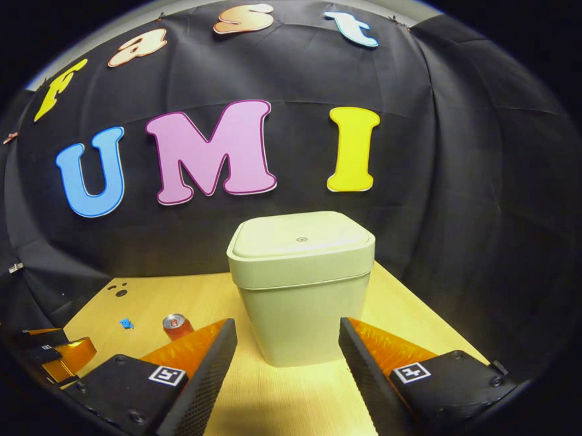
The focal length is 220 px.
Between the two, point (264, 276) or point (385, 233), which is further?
point (385, 233)

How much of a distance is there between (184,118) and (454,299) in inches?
42.82

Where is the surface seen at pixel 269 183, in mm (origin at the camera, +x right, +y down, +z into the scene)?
(-58, -107, 578)

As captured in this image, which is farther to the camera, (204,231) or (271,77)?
(204,231)

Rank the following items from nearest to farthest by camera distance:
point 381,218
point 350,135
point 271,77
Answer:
point 271,77
point 350,135
point 381,218

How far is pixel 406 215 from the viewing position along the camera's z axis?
2.292 feet

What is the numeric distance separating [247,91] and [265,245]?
48.1 centimetres

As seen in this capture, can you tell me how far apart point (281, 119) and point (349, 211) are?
1.226 feet

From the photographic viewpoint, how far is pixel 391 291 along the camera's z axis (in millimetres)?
506

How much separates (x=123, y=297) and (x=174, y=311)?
0.864 feet

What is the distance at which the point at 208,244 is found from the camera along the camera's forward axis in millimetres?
637

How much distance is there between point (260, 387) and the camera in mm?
263

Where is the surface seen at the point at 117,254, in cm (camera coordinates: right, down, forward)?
(-64.7, 13.9, 58.3)

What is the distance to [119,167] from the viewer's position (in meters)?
0.453

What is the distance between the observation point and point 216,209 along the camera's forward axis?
1.918ft

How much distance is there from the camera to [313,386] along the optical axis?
0.260m

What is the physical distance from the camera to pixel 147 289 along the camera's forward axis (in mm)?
603

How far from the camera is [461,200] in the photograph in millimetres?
532

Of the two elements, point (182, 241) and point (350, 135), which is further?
point (182, 241)

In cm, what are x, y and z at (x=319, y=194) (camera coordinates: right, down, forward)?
(8.4, -7.9, 61.8)

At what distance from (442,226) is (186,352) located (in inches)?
31.70

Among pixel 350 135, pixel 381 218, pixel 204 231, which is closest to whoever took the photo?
pixel 350 135

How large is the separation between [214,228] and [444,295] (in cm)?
85.9
